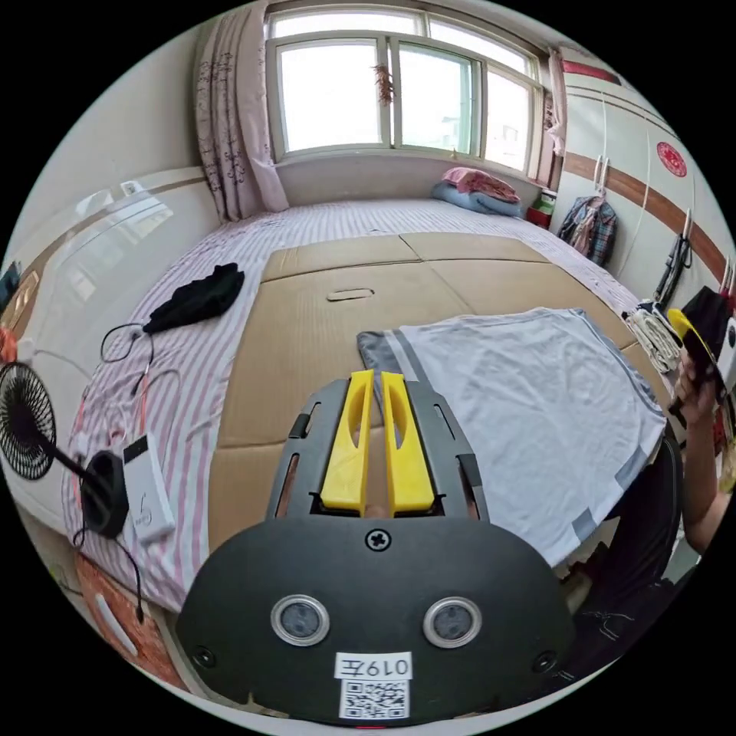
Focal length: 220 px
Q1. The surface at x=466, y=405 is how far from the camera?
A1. 32.8 cm

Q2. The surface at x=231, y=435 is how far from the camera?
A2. 30.7 cm

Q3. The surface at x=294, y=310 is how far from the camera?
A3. 51.8 cm

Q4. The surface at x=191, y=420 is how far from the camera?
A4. 33.6 cm

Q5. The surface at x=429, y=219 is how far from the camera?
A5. 115.4 cm

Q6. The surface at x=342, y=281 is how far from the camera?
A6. 60.5 cm

